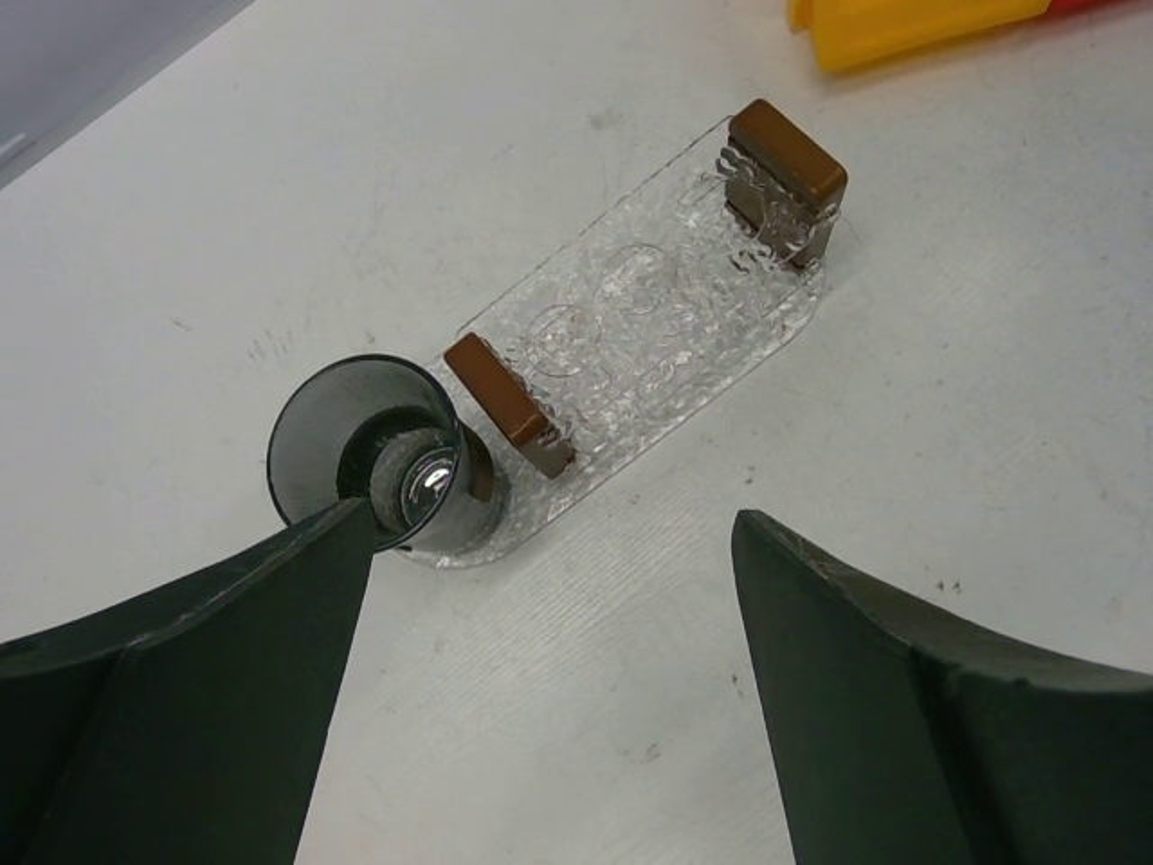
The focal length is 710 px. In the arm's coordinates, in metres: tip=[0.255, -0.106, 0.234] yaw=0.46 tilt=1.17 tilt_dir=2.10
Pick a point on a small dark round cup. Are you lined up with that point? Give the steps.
Small dark round cup: at (370, 431)
Spot straight below the gripper: (641, 592)
Offset right in the image ≈ -0.121 m
Offset up in the image ≈ 0.070 m
Image right, in the arm's axes = (cos(yaw), sin(yaw)) = (cos(0.46), sin(0.46)) = (0.896, 0.444)
Image up, in the arm's axes = (-sin(yaw), cos(yaw)) = (-0.444, 0.896)
Move = offset right * image right + offset up * image up = -0.121 * (0.896, 0.444) + 0.070 * (-0.444, 0.896) = (-0.139, 0.009) m
Goal = tip + move = (0.255, -0.106) + (-0.139, 0.009) = (0.116, -0.097) m
Distance to move = sqrt((-0.139)^2 + 0.009^2) = 0.139 m
Lined up (within 0.02 m)? 0.139 >= 0.02, so no
